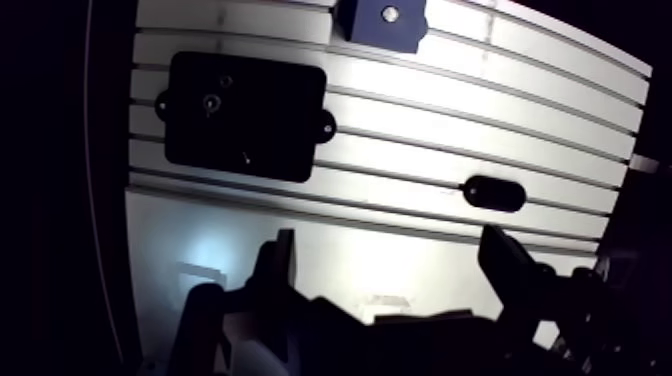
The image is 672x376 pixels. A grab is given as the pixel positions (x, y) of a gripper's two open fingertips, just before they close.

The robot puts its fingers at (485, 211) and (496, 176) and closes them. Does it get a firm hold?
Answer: Yes

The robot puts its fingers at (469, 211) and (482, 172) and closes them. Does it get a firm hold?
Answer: Yes

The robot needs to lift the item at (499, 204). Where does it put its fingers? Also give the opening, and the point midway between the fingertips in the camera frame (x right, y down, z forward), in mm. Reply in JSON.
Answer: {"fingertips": [[489, 212], [500, 175]], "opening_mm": 59, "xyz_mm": [253, 4, 519]}

